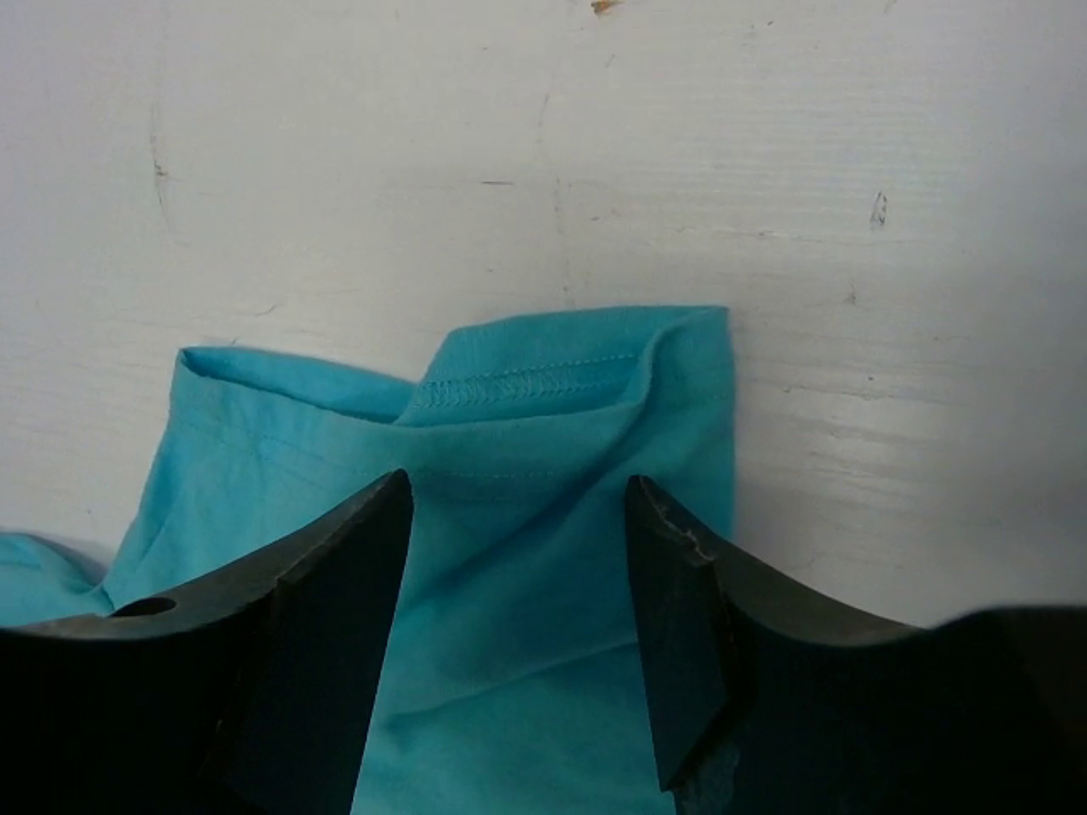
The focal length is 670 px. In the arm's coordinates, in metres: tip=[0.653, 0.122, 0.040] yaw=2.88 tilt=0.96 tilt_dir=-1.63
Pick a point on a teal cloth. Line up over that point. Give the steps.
Teal cloth: at (512, 708)
Spot straight below the gripper: (525, 489)
Gap right in the image ≈ -0.005 m
Gap up in the image ≈ -0.054 m
Image right, in the arm's axes = (cos(yaw), sin(yaw)) = (cos(2.88), sin(2.88)) = (-0.966, 0.259)
Image up, in the arm's axes = (-sin(yaw), cos(yaw)) = (-0.259, -0.966)
Move = gap right · image right + gap up · image up = -0.005 · (-0.966, 0.259) + (-0.054) · (-0.259, -0.966) = (0.019, 0.051) m
New position = tip + move = (0.653, 0.122) + (0.019, 0.051) = (0.672, 0.173) m
Distance to move = √(0.019² + 0.051²) = 0.054 m
Lined up already (within 0.02 m)? 0.054 ≥ 0.02, so no
